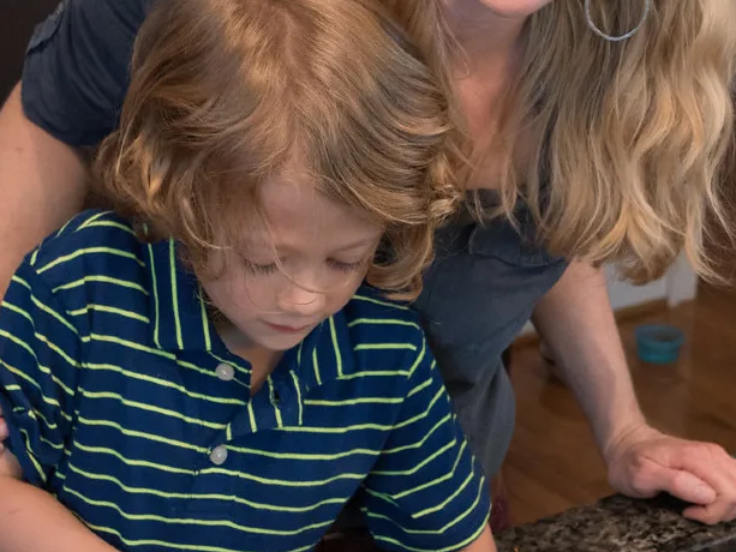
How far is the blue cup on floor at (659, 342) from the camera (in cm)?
378.9
